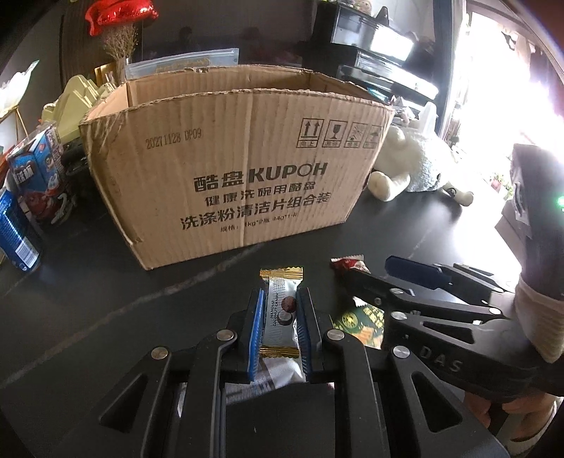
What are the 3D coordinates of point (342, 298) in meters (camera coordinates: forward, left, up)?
(0.194, -0.060, -0.055)

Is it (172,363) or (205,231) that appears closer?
(172,363)

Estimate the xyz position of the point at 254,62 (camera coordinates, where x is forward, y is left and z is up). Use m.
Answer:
(1.138, 0.172, 1.243)

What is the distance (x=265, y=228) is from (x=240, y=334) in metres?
0.132

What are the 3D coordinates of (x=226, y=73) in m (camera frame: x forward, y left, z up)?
(0.187, 0.060, 0.188)

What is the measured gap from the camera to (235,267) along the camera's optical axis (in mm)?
202

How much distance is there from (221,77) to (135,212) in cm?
18.0

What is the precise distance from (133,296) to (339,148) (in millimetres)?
222

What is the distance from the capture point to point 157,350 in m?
0.063

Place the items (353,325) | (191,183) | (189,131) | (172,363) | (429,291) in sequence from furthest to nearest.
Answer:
(429,291) → (353,325) → (191,183) → (189,131) → (172,363)

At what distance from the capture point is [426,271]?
14.3 centimetres

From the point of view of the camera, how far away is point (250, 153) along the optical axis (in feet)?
0.432

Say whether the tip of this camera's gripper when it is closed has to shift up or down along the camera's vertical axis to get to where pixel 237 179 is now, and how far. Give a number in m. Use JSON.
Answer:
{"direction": "up", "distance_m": 0.077}

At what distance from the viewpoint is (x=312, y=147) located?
0.146m

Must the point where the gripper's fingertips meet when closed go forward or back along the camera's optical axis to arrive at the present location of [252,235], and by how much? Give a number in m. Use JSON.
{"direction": "forward", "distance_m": 0.074}

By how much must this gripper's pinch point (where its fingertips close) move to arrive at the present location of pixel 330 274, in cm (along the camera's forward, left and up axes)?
(7.9, -5.2, 0.0)

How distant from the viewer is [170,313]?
16.2 centimetres

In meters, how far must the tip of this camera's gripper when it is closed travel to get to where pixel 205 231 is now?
0.085

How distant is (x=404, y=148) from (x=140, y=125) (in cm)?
36.5

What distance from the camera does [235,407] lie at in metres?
0.121

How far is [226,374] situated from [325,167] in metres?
0.159

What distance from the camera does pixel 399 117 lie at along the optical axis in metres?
0.422

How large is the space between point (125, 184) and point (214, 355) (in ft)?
0.370

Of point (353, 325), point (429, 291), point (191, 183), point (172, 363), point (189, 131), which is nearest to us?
point (172, 363)

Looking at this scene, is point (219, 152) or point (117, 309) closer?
point (219, 152)

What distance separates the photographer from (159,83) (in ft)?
0.534

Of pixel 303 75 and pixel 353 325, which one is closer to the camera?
pixel 353 325
